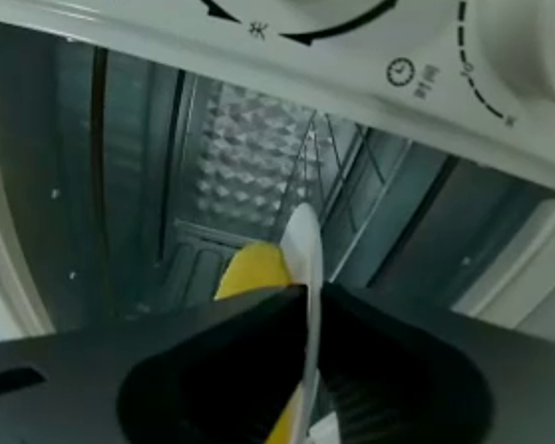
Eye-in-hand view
Query: Determine whether point (x=241, y=138) or point (x=534, y=108) is closer to the camera.
Result: point (x=534, y=108)
Query: Work out how far point (x=516, y=293) is from the camera's viewpoint. Use cm.
Result: 12.2
Query: From point (x=516, y=293), how far is point (x=241, y=138)? Use cm.
Result: 29.0
Query: Is point (x=257, y=214) less than 70 centimeters out from the lens?
Result: yes
Query: Camera-to-point (x=522, y=110) range? Use cm.
Result: 5.7
Query: Depth-wise, which is further back, point (x=211, y=216) or point (x=398, y=102)?
Result: point (x=211, y=216)
